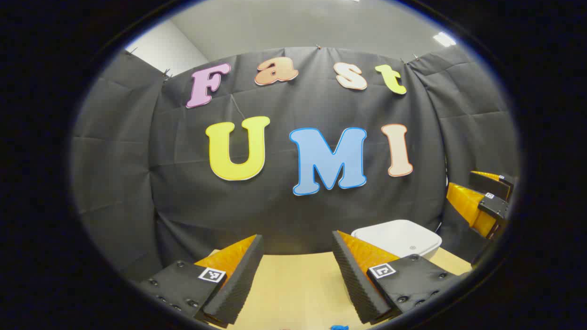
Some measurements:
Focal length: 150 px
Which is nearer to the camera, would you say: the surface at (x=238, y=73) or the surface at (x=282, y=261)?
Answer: the surface at (x=282, y=261)
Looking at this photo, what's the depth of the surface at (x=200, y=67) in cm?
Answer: approximately 73.7 centimeters
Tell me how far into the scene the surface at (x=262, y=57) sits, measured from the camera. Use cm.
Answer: approximately 74.7 centimeters
